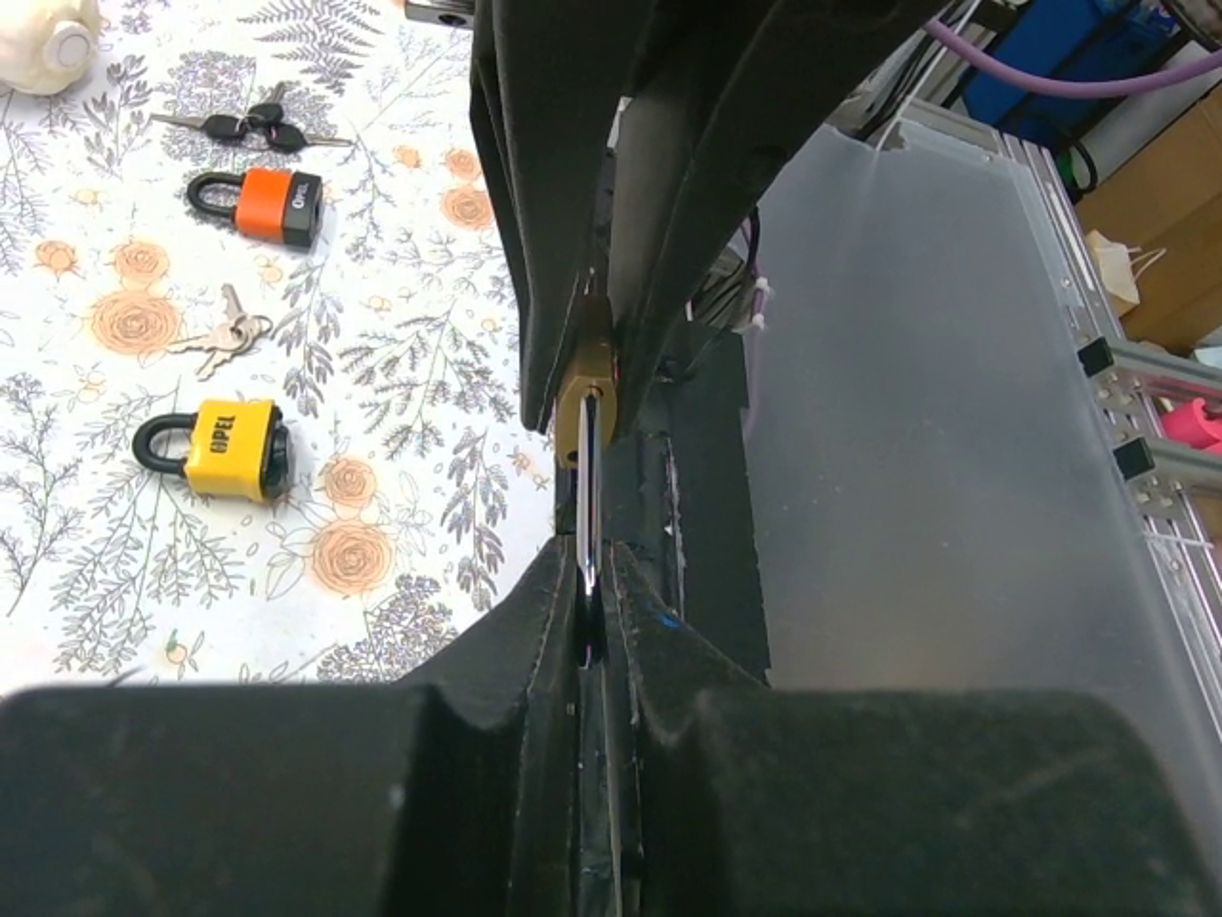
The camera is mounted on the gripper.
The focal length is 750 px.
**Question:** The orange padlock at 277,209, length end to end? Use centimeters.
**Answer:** 7.4cm.

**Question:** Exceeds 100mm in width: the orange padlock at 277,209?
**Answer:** No.

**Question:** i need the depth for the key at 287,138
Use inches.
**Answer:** 18.7in.

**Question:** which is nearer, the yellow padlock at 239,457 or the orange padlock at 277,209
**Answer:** The yellow padlock.

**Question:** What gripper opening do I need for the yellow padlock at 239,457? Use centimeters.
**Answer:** 4.5cm.

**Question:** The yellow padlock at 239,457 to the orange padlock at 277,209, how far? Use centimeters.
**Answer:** 16.6cm.

